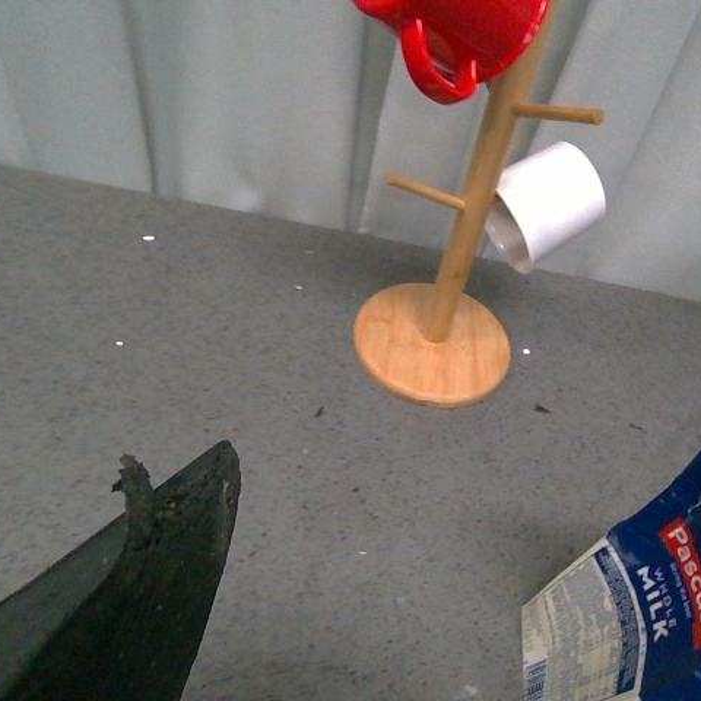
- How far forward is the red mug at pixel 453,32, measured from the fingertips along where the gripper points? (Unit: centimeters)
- 21.5 centimeters
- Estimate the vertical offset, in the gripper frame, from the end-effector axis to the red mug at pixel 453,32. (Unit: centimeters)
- 6.4 centimeters up
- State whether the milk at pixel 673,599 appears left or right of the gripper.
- right
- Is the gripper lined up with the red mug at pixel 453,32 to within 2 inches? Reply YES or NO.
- NO
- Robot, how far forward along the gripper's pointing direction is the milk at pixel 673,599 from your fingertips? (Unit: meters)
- 0.070 meters
